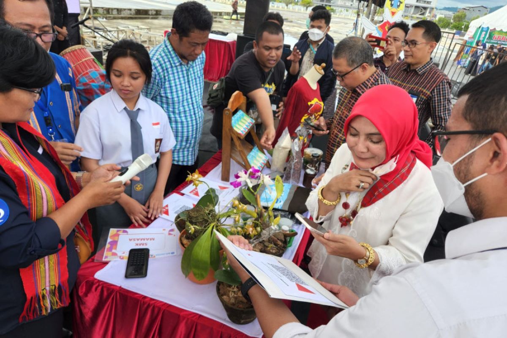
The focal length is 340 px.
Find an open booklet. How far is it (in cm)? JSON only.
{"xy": [282, 276], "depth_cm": 74.1}
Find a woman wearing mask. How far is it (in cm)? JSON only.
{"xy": [374, 194], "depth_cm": 97.4}
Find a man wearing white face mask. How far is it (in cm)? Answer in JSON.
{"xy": [314, 55], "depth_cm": 247.0}
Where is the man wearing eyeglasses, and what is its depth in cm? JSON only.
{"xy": [352, 86], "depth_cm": 147.6}
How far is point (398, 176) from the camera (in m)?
0.955
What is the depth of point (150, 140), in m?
1.215
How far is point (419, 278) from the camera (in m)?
0.544
